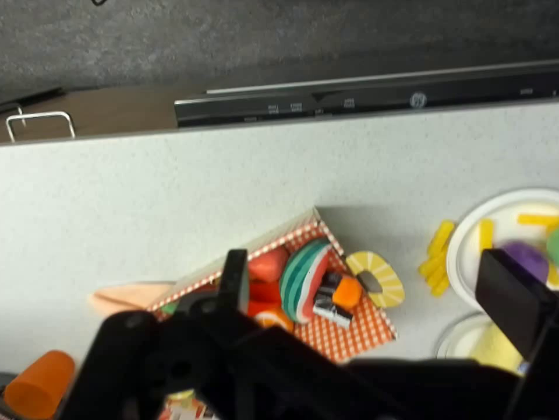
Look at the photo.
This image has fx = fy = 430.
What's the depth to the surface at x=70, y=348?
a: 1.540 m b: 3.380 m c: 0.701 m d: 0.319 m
c: 0.701 m
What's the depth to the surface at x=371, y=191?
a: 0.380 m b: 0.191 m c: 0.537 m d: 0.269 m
c: 0.537 m
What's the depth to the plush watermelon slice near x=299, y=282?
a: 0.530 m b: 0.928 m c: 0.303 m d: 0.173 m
a: 0.530 m
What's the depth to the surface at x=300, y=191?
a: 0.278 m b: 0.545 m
b: 0.545 m
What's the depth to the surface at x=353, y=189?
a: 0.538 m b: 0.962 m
a: 0.538 m
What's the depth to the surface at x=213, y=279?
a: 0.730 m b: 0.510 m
b: 0.510 m
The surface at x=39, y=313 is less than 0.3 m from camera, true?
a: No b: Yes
a: No
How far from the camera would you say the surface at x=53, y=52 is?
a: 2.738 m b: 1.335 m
b: 1.335 m
